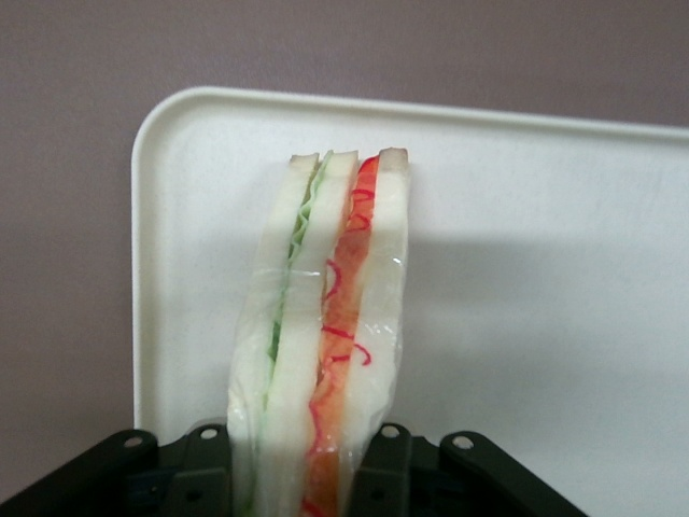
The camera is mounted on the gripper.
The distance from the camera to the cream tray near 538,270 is 7.7 in.
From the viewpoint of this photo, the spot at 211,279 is 7.7 in away.
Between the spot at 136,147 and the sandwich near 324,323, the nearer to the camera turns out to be the sandwich near 324,323.
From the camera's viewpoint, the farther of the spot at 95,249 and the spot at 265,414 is the spot at 95,249.
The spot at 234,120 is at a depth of 7.2 in.
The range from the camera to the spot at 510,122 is 7.2 in.
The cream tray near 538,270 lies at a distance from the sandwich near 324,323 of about 4.9 in.
